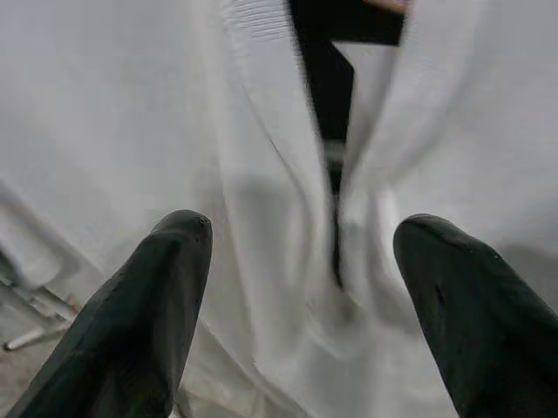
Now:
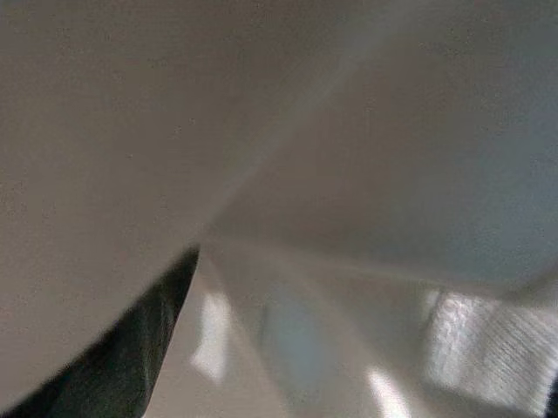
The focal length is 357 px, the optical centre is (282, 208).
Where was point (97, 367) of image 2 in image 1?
on the gripper
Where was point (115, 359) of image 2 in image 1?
on the gripper
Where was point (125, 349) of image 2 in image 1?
on the gripper
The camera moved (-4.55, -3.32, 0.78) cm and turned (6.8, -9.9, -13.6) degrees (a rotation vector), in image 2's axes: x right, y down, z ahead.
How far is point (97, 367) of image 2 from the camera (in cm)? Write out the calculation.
In image 1: it moves with the camera, so can't triangulate
Depth ~ 5.7 cm
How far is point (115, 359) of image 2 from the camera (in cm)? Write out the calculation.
In image 1: it moves with the camera, so can't triangulate
Depth ~ 5.9 cm
